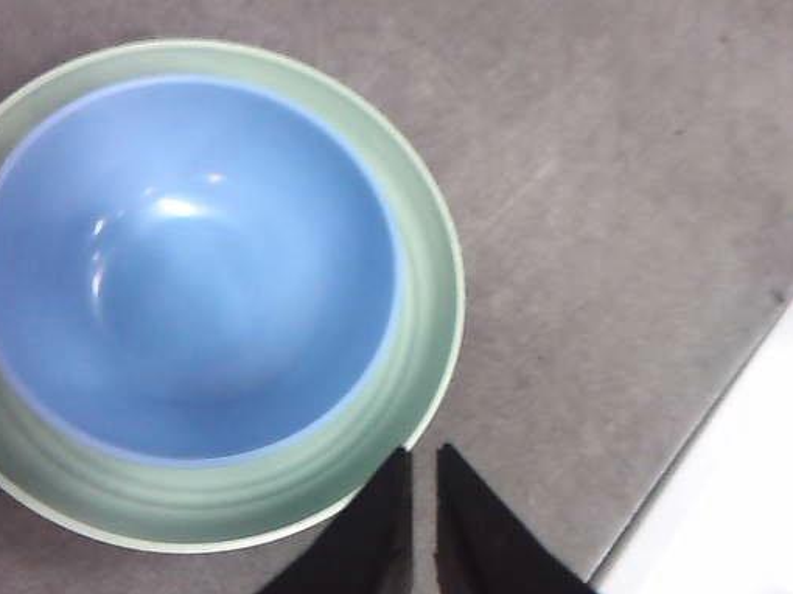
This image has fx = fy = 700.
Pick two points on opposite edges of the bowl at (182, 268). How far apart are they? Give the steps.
Physical size ~ 13.9 cm
Edge pixels: (184, 75), (184, 464)
Size in the image = 464 - 75 = 389 px
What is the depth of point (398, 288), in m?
0.270
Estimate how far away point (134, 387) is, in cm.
26.7
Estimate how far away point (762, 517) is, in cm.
34.8
